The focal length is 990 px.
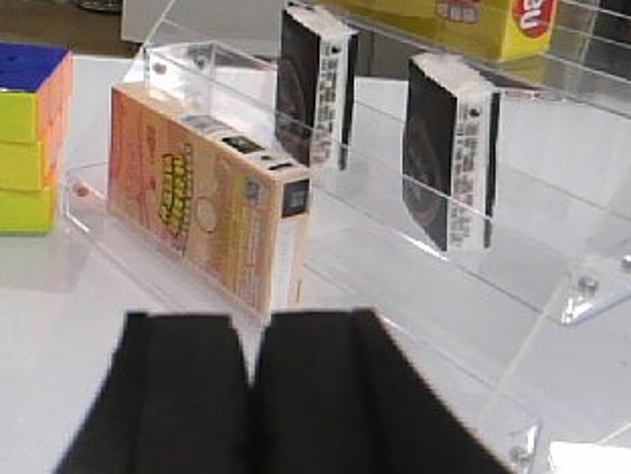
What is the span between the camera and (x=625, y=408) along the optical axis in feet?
1.621

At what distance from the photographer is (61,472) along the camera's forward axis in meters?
0.085

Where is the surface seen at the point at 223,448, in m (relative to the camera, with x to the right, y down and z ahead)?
(-0.008, 0.018, 0.090)

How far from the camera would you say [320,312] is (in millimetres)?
115

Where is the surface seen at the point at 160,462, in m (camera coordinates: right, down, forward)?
(-0.013, 0.019, 0.087)

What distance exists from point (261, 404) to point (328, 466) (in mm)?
12

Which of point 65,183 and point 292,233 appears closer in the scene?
point 292,233

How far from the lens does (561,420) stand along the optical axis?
1.572ft

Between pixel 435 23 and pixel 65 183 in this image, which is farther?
pixel 65 183

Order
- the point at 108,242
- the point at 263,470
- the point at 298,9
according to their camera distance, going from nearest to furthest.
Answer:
the point at 263,470
the point at 298,9
the point at 108,242

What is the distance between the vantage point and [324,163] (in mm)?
508

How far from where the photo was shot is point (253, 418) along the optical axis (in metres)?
0.098

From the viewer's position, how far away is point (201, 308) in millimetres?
521

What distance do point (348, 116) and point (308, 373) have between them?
1.330 ft

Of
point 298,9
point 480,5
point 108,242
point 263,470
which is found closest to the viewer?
point 263,470

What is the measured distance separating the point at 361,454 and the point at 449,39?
41.5 cm

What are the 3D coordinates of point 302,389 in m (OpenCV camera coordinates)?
(-0.001, 0.015, 0.101)

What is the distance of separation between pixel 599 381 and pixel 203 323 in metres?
0.434

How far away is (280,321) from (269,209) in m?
0.363

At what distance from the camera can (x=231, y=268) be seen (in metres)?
0.511

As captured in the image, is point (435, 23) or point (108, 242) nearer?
point (435, 23)

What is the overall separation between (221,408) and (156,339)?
0.046ft

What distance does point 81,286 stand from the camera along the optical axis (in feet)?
1.743
